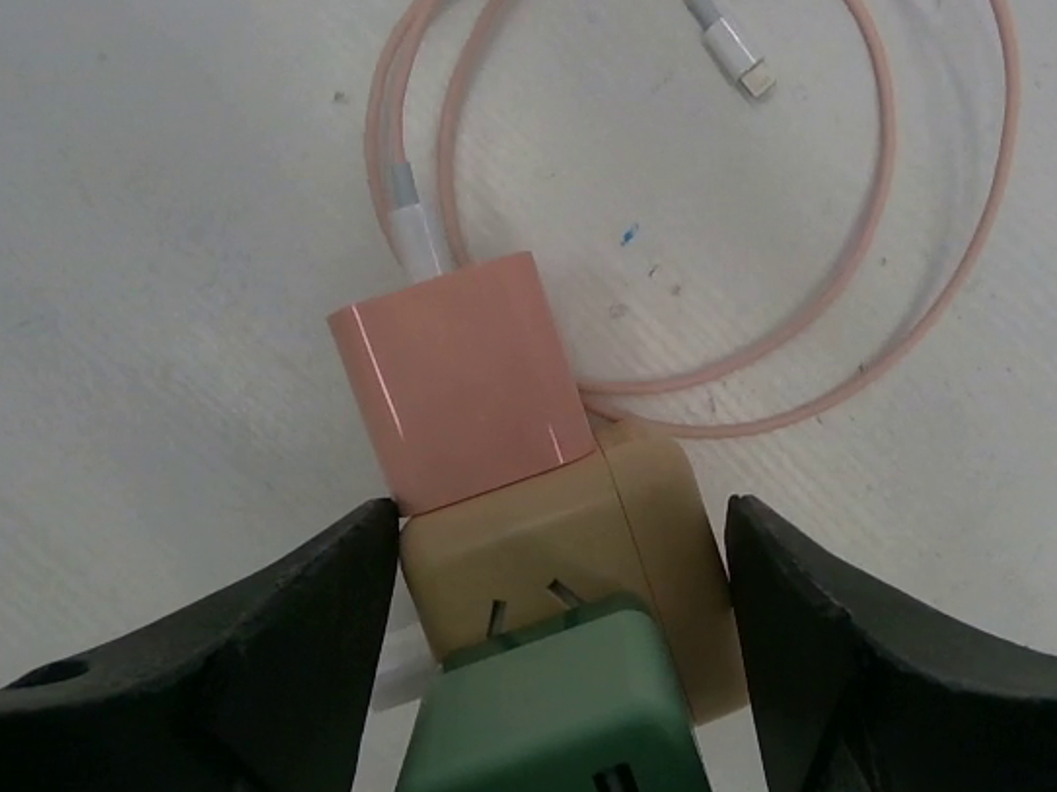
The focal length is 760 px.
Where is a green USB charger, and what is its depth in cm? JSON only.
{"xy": [551, 740], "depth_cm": 10.2}
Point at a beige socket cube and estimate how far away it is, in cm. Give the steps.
Position in the image: (614, 522)
Opposite edges: (436, 656), (719, 553)
Size in pixels = √((719 − 436)² + (656 − 553)²) = 301 px
Real size ≈ 5.5 cm
Depth = focal length × real size / size in pixels = 760 × 5.5 / 301 = 13.9 cm
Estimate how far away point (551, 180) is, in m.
0.190
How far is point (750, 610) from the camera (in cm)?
12.9
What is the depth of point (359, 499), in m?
0.191
